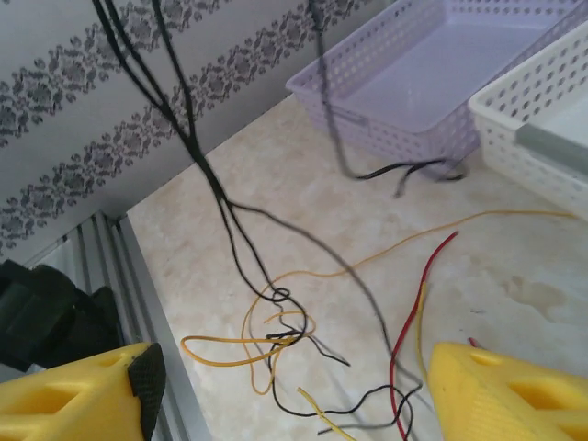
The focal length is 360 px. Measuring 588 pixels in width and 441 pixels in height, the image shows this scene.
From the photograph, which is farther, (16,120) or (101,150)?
(101,150)

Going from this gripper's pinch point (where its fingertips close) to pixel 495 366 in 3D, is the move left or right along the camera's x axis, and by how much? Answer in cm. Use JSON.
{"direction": "right", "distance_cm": 4.2}

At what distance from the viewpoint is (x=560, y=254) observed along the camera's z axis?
29.3cm

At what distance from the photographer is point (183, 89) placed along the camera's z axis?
2.055ft

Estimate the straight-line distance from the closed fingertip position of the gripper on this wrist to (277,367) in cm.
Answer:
25.1

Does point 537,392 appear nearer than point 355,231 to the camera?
Yes

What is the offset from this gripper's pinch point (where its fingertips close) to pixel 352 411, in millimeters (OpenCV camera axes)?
(44, 108, 183)

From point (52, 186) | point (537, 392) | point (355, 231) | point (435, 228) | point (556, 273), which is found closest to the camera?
point (537, 392)

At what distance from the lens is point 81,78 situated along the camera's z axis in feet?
1.783

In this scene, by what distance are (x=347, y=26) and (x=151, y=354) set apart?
2.578ft

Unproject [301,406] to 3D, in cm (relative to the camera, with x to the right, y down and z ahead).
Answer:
(0.6, 14.9, 29.5)

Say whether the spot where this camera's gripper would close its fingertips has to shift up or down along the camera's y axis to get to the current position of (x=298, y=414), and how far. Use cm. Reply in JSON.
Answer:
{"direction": "down", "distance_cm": 11.9}

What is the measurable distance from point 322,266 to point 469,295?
14.1cm

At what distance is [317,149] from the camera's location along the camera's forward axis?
20.43 inches

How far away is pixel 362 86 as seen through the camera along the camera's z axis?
1.883 ft

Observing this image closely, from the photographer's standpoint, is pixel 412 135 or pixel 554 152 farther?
pixel 412 135

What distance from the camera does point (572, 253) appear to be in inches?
11.45

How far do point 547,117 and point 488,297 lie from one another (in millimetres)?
225

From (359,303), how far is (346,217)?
0.112 m

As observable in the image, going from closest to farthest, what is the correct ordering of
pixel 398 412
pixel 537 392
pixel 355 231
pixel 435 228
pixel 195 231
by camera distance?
pixel 537 392 < pixel 398 412 < pixel 435 228 < pixel 355 231 < pixel 195 231

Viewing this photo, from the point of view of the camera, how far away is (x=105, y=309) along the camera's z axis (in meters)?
0.451

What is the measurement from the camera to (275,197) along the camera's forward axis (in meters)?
0.484

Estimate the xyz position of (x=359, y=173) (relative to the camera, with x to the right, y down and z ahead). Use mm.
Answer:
(82, -64, 452)

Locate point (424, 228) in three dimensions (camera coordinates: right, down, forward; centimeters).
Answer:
(13.1, 0.4, 36.2)

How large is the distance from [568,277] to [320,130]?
1.207 ft

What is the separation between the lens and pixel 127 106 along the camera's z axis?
23.37 inches

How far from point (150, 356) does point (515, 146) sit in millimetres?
336
